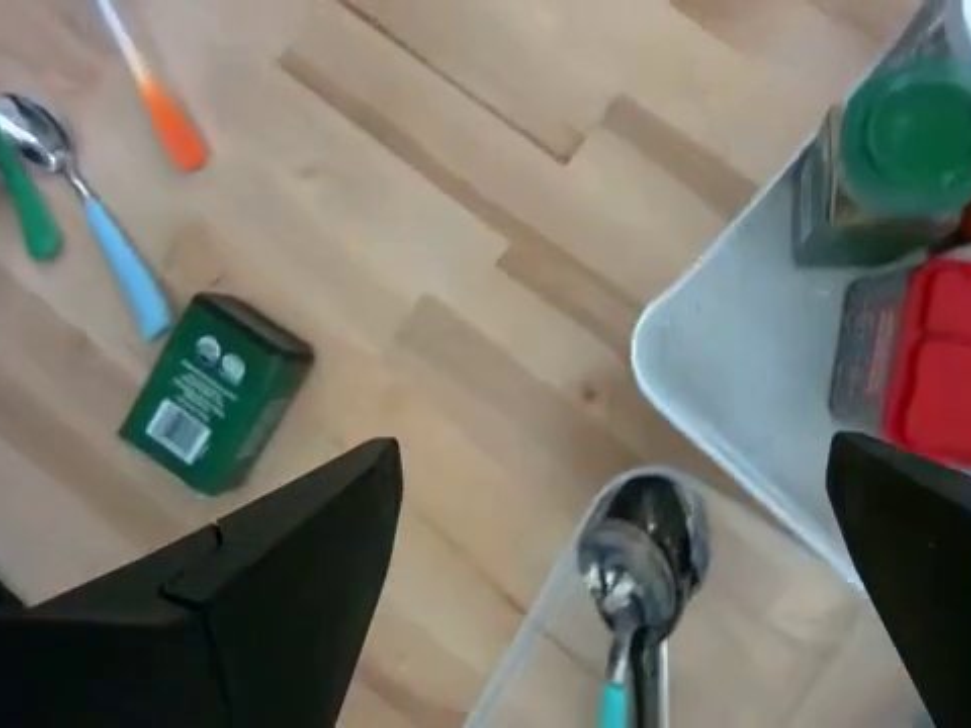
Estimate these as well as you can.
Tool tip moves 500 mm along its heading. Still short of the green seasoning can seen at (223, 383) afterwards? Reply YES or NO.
NO

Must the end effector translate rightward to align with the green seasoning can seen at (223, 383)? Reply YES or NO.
NO

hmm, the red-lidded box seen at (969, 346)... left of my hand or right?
Right for the red-lidded box.

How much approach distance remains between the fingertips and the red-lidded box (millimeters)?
Something like 98 mm.

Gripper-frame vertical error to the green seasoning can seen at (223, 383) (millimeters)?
Shift 62 mm down.

